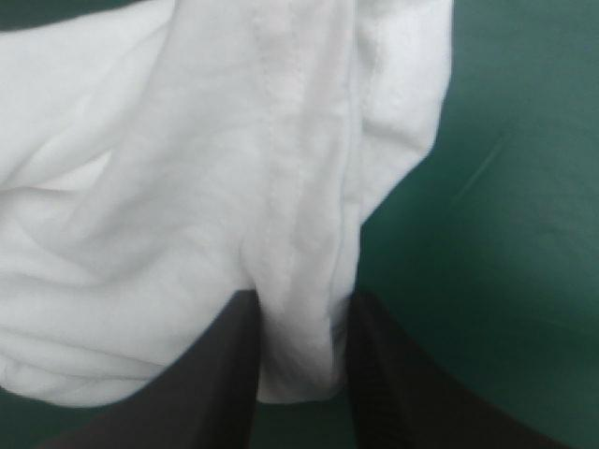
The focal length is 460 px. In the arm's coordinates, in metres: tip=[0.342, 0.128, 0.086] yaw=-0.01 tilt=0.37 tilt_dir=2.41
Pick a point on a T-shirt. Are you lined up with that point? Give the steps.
T-shirt: at (187, 187)
Going straight down, the gripper lands at: (303, 324)
Offset right in the picture ≈ -0.033 m
Offset up in the picture ≈ 0.035 m
Picture right, in the arm's axes = (cos(yaw), sin(yaw)) = (cos(-0.01), sin(-0.01)) = (1.000, -0.010)
Picture up, in the arm's axes = (-sin(yaw), cos(yaw)) = (0.010, 1.000)
Move = offset right × picture right + offset up × picture up = -0.033 × (1.000, -0.010) + 0.035 × (0.010, 1.000) = (-0.033, 0.035) m
Goal = tip + move = (0.342, 0.128) + (-0.033, 0.035) = (0.309, 0.163) m
Length of the move = √((-0.033)² + 0.035²) = 0.048 m
Lined up (within 0.02 m)? 0.048 ≥ 0.02, so no
